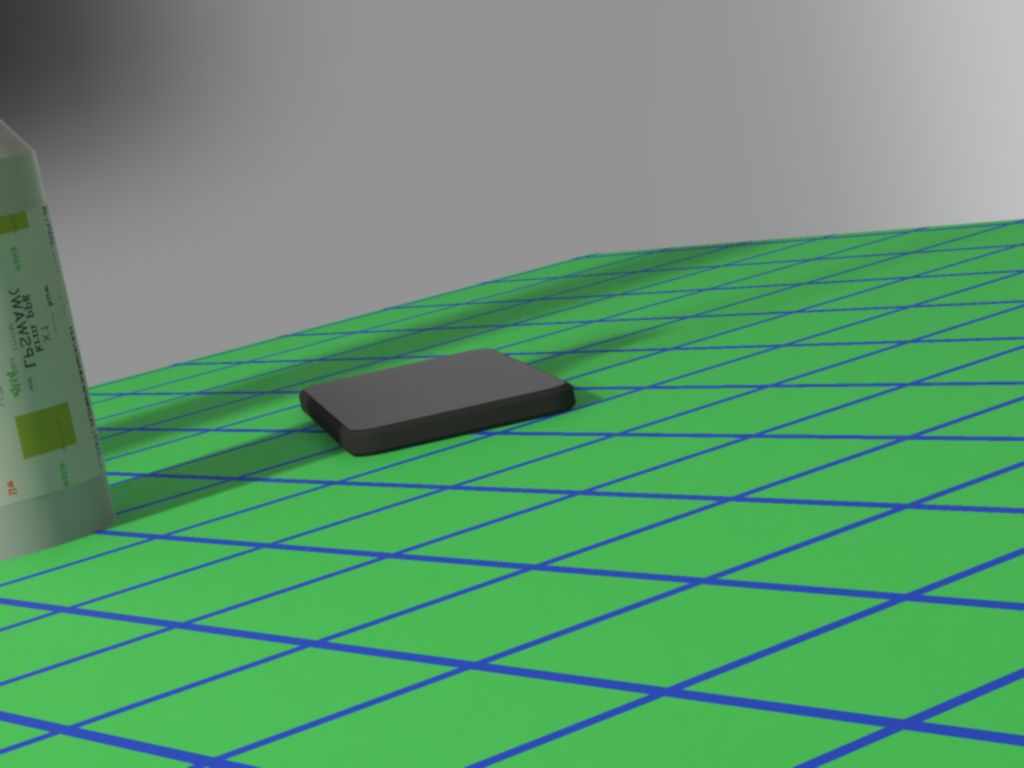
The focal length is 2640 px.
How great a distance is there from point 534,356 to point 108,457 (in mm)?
158

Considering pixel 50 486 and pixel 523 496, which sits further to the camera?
pixel 50 486

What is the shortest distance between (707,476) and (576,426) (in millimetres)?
127

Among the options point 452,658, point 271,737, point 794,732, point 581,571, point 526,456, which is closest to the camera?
point 794,732

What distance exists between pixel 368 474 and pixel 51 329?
3.90 inches

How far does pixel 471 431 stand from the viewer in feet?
2.621

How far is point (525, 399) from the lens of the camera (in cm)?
80.1

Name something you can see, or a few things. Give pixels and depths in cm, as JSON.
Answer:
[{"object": "phone", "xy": [433, 401], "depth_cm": 82.7}]

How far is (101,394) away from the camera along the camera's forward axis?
1128 millimetres

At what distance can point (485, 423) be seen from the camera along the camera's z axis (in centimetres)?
79.9

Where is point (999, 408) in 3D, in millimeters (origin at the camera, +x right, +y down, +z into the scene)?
(122, 6, 663)

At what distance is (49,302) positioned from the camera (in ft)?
2.457

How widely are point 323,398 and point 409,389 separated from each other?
37 millimetres

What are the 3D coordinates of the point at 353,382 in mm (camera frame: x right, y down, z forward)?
(-55, -1, 919)

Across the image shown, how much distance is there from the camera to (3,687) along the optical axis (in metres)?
0.567

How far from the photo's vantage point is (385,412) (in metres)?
0.824

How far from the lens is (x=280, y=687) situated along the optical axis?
0.515m

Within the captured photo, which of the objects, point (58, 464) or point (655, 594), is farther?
point (58, 464)
